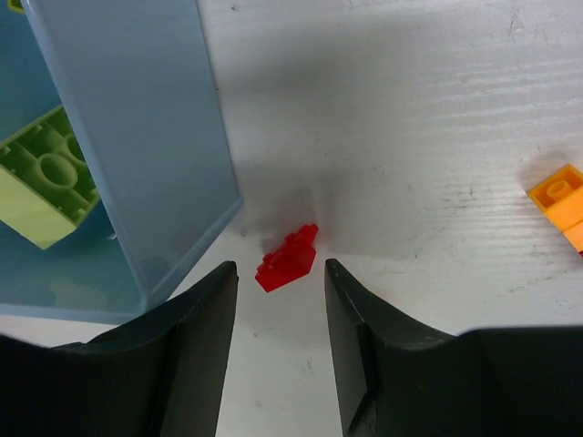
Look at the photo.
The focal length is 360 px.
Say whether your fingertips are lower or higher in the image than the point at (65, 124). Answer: lower
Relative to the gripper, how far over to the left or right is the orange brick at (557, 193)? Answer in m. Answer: 0.092 m to the right
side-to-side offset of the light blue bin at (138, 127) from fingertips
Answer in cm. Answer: 3.5 cm to the left
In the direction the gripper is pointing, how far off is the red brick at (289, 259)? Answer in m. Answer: 0.005 m
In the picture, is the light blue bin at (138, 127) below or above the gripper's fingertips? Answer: above
